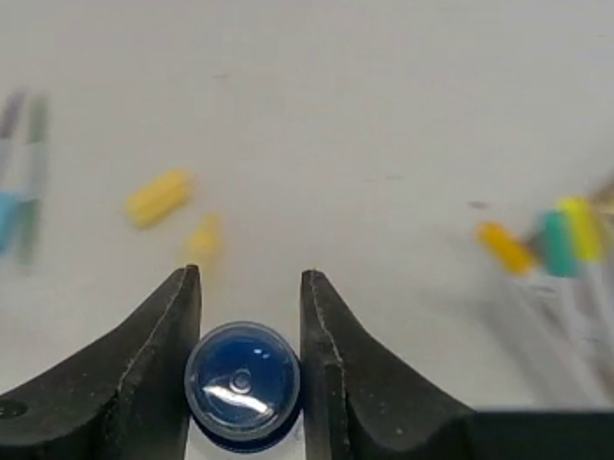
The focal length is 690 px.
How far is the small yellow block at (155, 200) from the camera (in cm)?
45.7
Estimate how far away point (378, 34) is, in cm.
50.4
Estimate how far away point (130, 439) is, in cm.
7.8
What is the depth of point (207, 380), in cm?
14.4
